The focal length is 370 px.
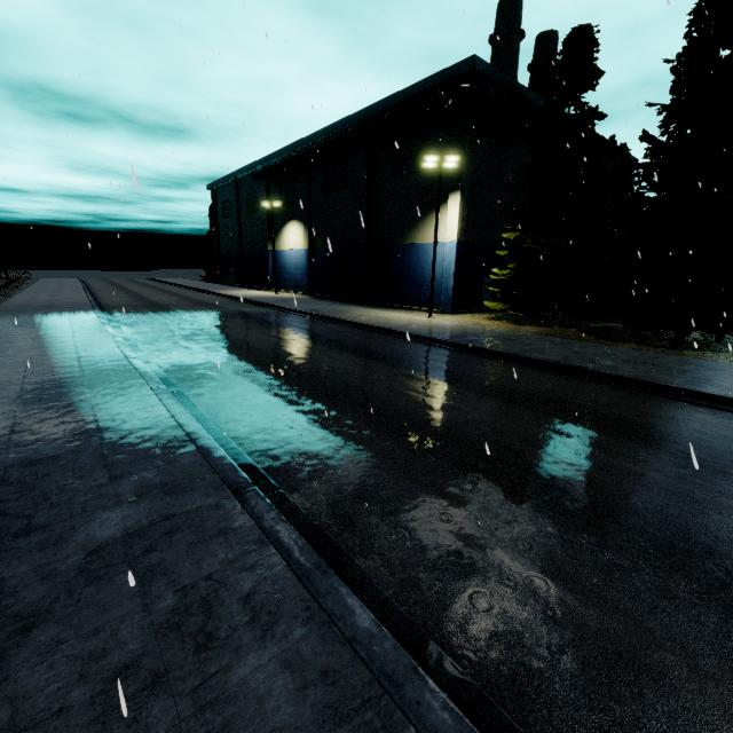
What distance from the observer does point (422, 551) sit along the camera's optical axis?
4520 mm

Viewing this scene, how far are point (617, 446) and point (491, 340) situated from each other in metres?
9.80

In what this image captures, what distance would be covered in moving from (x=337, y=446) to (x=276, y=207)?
149ft

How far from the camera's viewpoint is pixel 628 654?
3.35m

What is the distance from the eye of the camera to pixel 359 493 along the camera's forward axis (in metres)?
5.67

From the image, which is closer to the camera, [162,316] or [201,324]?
[201,324]

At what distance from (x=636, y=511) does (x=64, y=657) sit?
269 inches

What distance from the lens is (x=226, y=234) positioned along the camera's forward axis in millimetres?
59875

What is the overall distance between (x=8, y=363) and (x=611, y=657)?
51.7ft

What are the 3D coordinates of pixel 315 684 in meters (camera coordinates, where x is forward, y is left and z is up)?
(2.82, 0.39, -2.44)

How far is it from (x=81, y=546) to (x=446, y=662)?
13.3 ft

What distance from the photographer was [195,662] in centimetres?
295

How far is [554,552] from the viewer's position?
4551 millimetres

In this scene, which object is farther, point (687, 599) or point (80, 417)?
point (80, 417)

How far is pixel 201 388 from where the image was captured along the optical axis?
1025 cm

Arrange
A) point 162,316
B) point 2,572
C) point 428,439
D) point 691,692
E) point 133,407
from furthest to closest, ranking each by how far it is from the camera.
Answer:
point 162,316 > point 133,407 > point 428,439 > point 2,572 > point 691,692

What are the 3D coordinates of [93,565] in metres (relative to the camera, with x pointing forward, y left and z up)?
(3.88, 2.89, -2.10)

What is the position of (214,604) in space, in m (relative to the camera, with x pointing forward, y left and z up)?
(3.46, 1.43, -2.25)

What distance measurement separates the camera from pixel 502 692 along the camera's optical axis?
303 cm

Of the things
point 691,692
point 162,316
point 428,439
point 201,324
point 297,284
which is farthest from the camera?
point 297,284

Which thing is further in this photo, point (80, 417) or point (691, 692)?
point (80, 417)

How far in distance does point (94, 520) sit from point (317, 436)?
12.6 ft

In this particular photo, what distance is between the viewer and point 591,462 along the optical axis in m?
6.74
